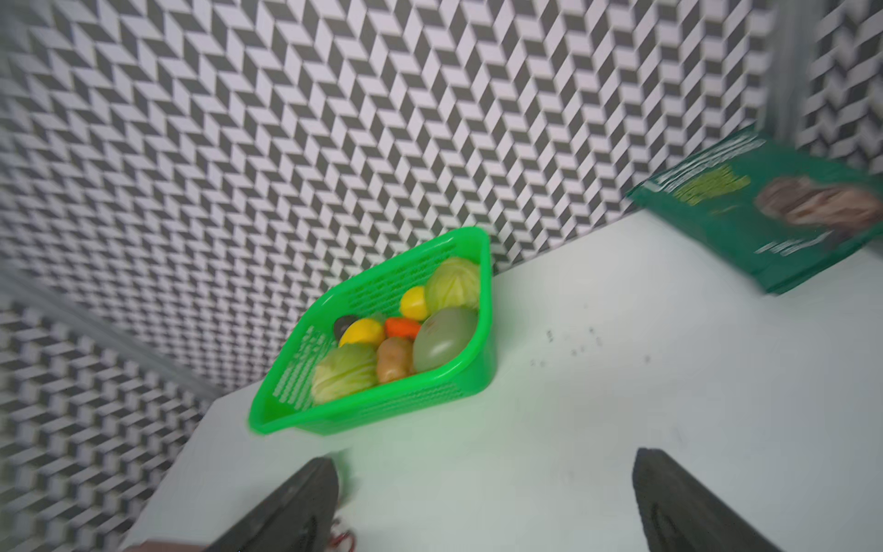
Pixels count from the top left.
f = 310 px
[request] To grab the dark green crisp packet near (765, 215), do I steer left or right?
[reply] right
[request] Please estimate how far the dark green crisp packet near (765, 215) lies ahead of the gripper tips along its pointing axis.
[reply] 26.3 centimeters along the approach axis.
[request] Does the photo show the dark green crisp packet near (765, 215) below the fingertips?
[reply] No.
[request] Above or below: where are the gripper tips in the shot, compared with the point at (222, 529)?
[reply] The gripper tips appear above the point at (222, 529) in the shot.
